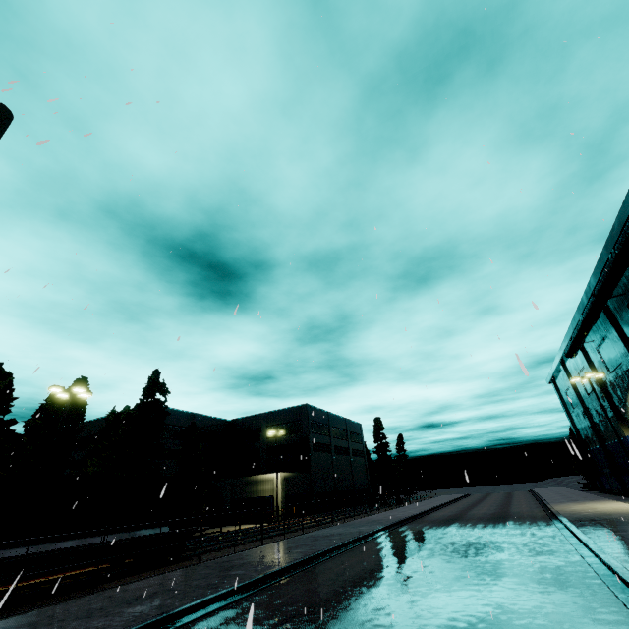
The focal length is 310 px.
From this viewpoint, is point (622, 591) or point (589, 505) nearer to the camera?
point (622, 591)

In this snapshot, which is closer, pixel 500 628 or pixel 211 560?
pixel 500 628

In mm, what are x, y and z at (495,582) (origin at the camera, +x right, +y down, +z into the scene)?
(5779, 8536, 10023)

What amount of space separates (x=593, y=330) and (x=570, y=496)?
20.5 m

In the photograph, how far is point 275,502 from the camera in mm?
38031

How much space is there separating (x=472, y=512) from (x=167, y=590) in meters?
30.8

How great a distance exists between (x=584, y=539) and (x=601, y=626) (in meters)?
9.46

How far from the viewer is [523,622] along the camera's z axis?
23.4 feet

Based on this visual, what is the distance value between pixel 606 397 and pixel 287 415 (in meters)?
40.0

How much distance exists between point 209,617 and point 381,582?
5.78m

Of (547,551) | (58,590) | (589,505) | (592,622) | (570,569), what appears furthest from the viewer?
(589,505)

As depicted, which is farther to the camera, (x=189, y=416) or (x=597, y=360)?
(x=189, y=416)

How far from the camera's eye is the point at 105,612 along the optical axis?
9.45 meters

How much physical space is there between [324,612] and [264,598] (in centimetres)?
285

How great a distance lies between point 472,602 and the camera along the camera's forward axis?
8523 millimetres

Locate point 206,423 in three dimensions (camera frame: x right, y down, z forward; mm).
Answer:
(-17837, 17999, 52125)

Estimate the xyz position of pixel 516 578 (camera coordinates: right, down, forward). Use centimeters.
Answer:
(657, 859, 1023)

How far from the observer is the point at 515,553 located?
13445mm

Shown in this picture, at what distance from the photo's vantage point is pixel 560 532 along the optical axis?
1733 centimetres

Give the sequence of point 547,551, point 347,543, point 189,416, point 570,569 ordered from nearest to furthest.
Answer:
point 570,569
point 547,551
point 347,543
point 189,416

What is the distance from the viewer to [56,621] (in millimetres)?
9039

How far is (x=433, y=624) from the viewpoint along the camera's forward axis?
743cm

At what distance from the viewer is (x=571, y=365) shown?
39.7m
